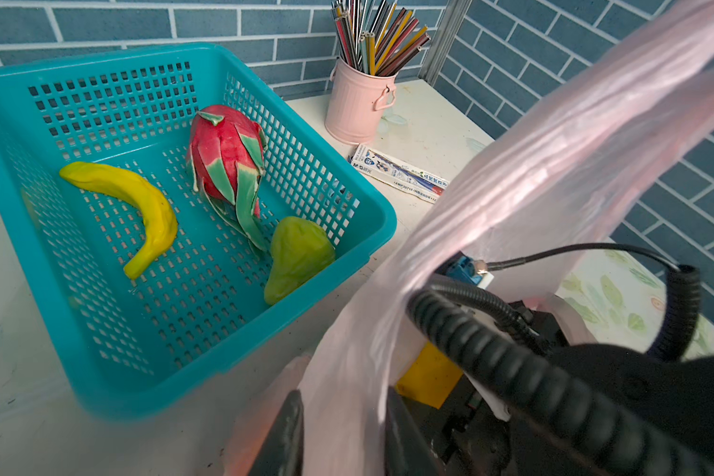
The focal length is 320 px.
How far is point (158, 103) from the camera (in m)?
0.41
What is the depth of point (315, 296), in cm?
23.7
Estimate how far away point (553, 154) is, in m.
0.07
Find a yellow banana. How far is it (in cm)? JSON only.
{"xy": [103, 178], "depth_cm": 33.9}
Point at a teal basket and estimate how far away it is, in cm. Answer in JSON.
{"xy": [147, 335], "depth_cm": 28.6}
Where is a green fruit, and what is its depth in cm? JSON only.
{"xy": [302, 249], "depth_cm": 30.1}
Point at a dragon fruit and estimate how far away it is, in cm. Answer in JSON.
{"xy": [226, 147], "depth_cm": 33.8}
